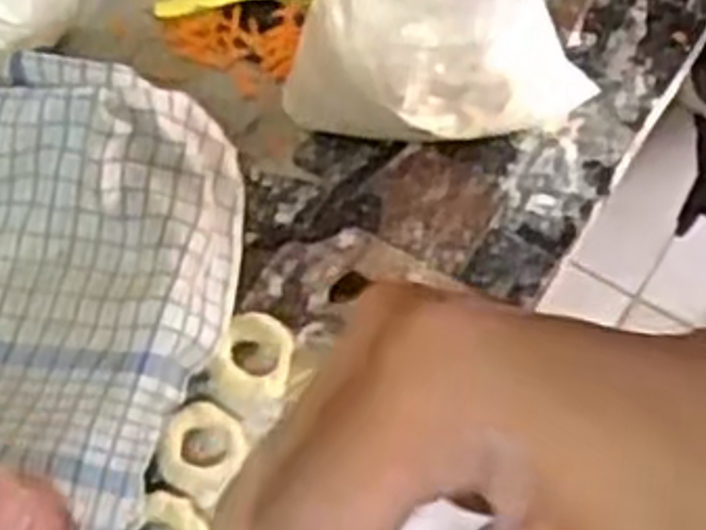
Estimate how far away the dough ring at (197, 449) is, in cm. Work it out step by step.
Edge pixels: (226, 412), (173, 490)
Physical size ≈ 4.9 cm
Size in the image = √((226 - 173)² + (490 - 412)²) = 94 px
Focal length ≈ 1360 px
Distance from the camera = focal length · physical size / size in the image = 1360 · 4.9 / 94 = 70.9 cm
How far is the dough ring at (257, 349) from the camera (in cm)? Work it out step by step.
Edge pixels: (264, 313), (245, 394)
Physical size ≈ 4.4 cm
Size in the image = √((264 - 245)² + (394 - 313)²) = 83 px
Distance from the camera = focal length · physical size / size in the image = 1360 · 4.4 / 83 = 72.1 cm
